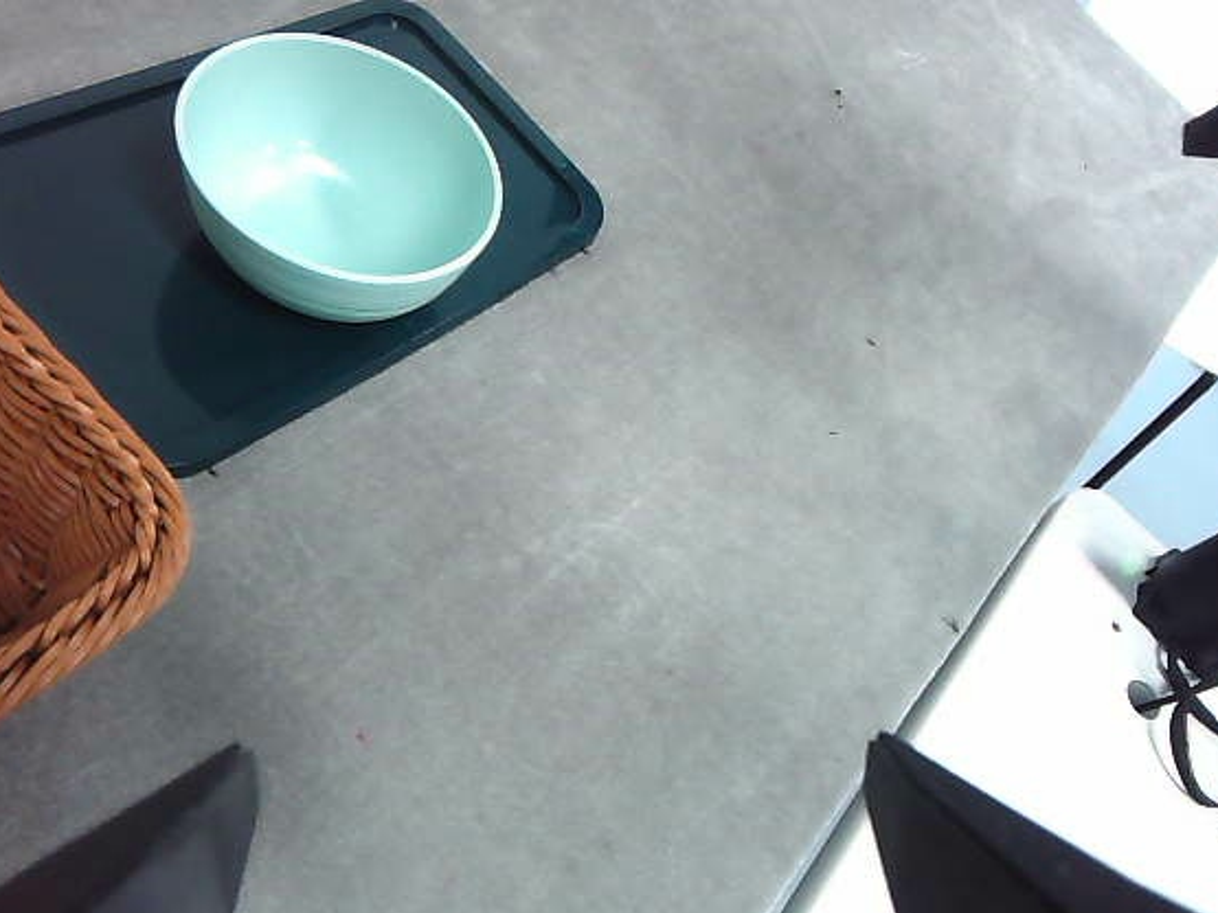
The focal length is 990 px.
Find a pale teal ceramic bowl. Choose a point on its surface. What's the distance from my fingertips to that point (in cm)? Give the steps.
Where the fingertips would meet: pixel (573, 767), depth ~ 12.3 cm
Pale teal ceramic bowl: pixel (345, 192), depth ~ 43.0 cm
Ahead = object depth - fingertip depth = 43.0 - 12.3 = 30.7 cm
Right of the fingertips ~ -9.5 cm
Down from the fingertips ~ -17.5 cm
Straight-line distance = sqrt(ahead**2 + right**2 + down**2) = sqrt(30.7**2 + (-9.5)**2 + (-17.5)**2) = 36.6 cm
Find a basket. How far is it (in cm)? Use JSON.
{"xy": [58, 514], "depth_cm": 29.9}
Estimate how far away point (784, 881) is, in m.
0.373
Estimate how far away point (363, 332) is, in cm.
40.8
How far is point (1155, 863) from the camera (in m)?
0.446
